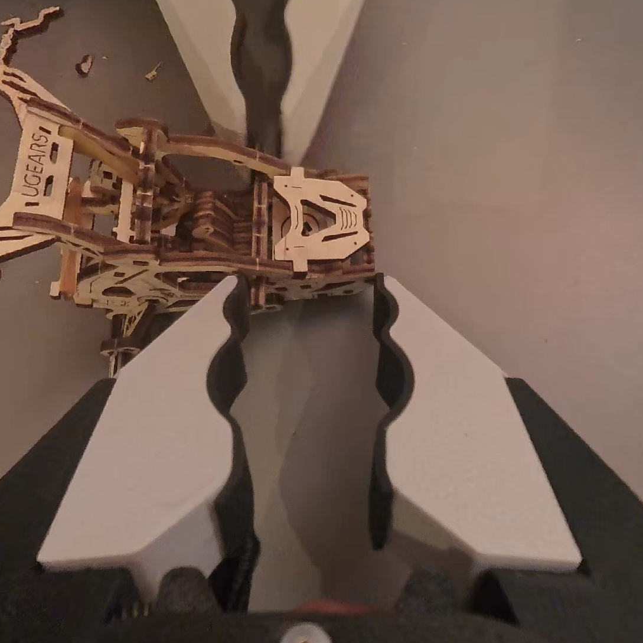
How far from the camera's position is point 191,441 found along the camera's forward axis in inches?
3.08

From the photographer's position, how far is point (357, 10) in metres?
0.140

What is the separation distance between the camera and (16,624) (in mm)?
54

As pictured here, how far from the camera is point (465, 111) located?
0.179 meters

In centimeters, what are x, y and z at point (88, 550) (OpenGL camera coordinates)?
(-3.1, -3.0, -6.2)

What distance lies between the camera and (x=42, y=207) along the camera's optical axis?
0.118 metres

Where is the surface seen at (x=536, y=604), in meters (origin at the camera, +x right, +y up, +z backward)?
(0.026, -0.034, -0.058)

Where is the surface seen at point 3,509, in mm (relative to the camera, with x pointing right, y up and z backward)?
(-45, -27, -66)

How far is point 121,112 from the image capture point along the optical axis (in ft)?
0.687

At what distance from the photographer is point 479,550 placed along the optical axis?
6.4 cm

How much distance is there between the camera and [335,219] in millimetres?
150

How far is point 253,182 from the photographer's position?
0.155 meters
